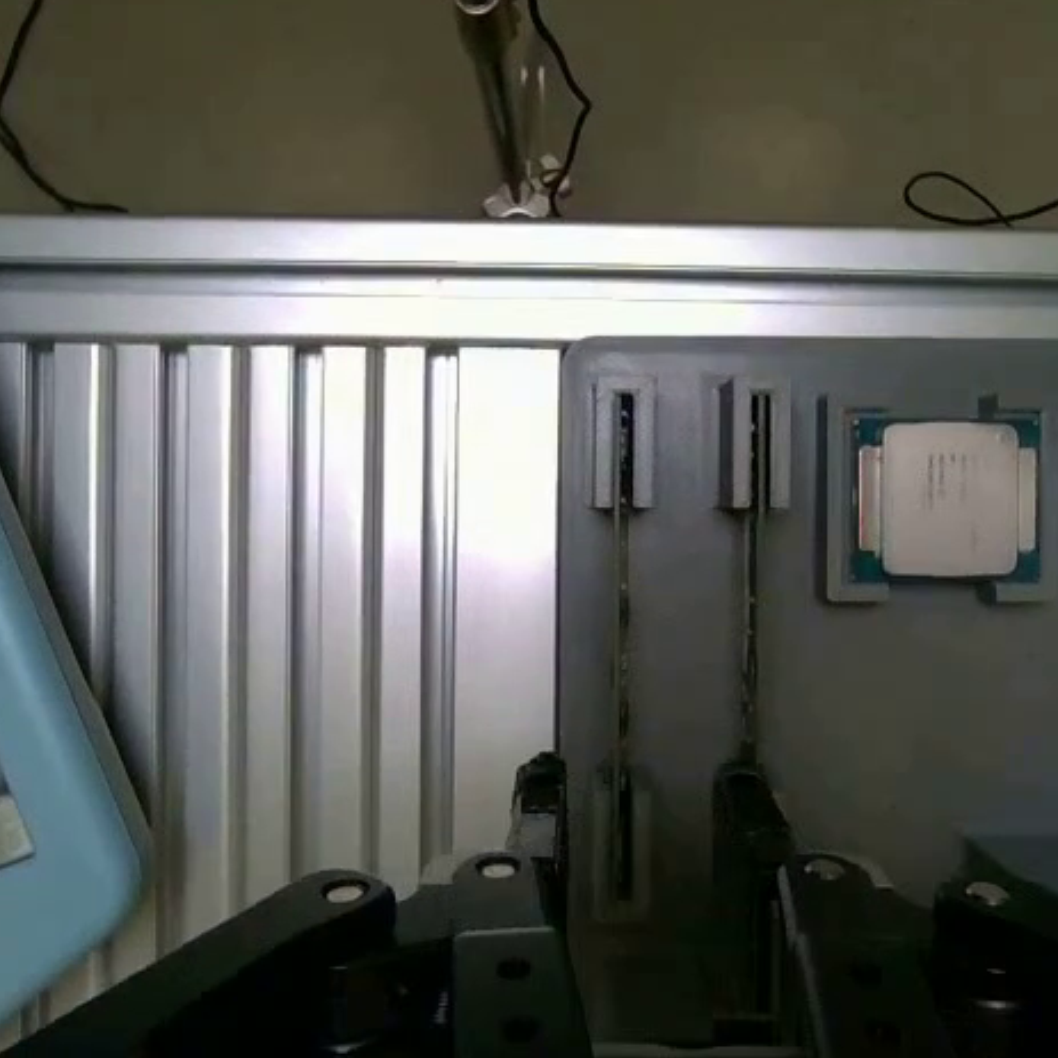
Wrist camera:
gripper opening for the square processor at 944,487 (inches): 2
